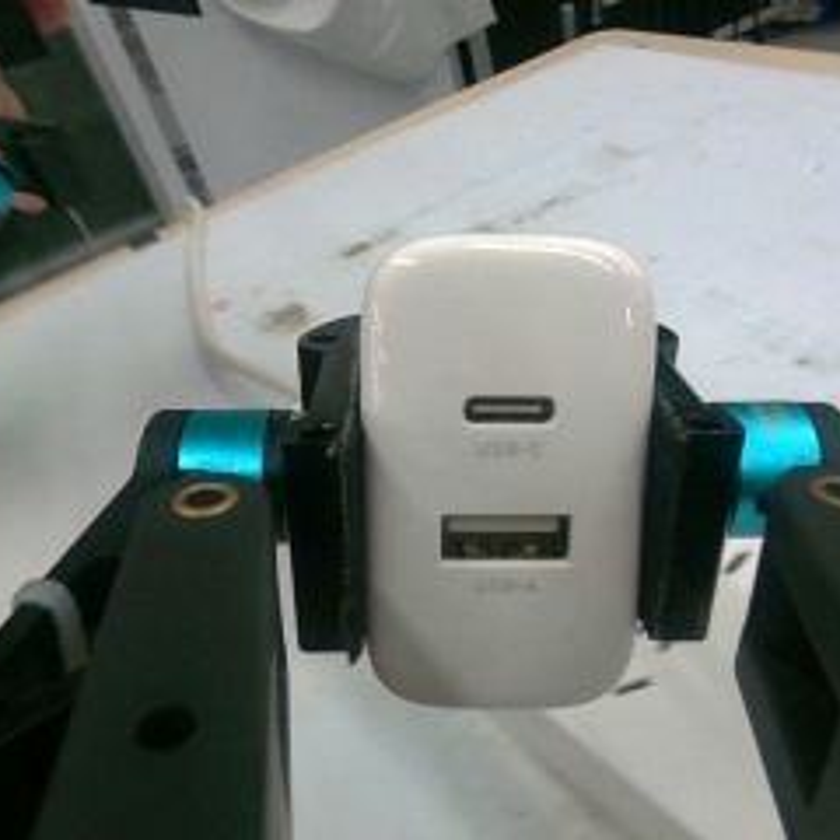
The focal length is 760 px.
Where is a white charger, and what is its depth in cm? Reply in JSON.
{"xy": [509, 320], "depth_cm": 8.9}
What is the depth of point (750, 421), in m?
0.09
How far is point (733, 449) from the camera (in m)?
0.08
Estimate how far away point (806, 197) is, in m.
0.34
